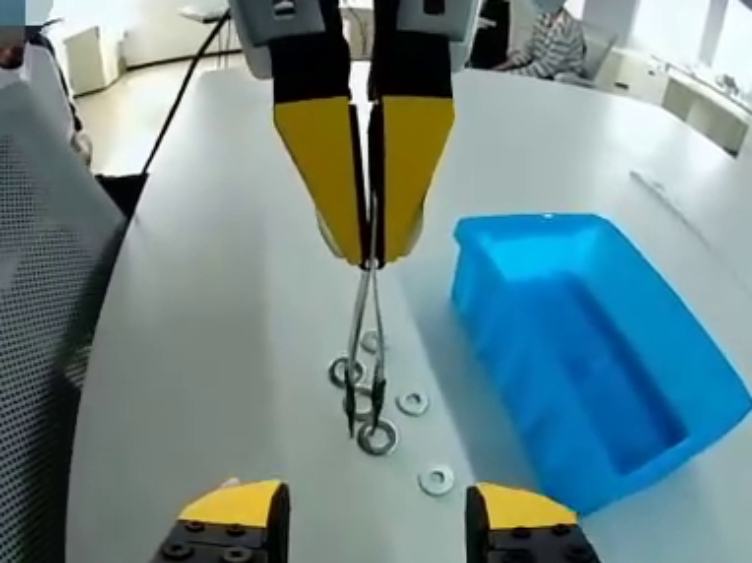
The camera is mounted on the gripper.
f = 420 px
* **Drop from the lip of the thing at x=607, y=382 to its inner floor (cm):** 5.1 centimetres
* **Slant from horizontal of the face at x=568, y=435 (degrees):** 90 deg
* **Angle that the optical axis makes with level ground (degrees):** 42 deg
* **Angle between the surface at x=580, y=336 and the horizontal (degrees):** 0 deg
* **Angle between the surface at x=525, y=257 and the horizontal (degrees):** 83 deg
